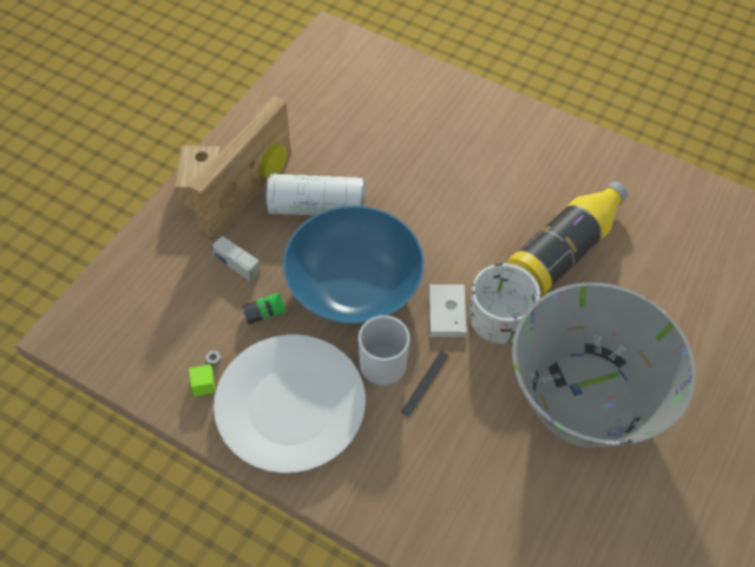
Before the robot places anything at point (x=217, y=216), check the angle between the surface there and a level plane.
approximately 90 degrees
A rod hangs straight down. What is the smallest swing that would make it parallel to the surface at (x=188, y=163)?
approximately 89 degrees
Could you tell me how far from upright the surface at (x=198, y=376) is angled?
approximately 90 degrees
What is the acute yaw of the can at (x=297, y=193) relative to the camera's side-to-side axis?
approximately 3 degrees
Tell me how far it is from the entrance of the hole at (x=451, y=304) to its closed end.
approximately 6 millimetres
